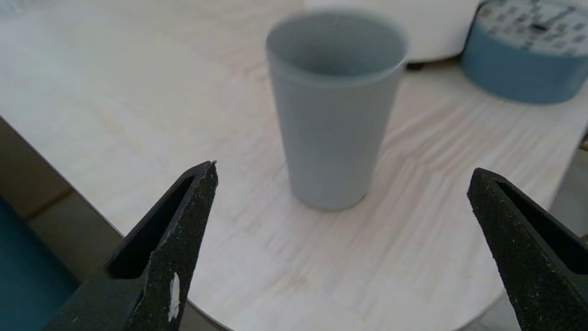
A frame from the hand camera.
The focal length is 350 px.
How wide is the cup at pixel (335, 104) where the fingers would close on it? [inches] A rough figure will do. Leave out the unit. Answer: 3
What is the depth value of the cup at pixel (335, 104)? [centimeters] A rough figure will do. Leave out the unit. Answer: 19
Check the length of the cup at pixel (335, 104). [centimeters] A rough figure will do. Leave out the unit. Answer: 13
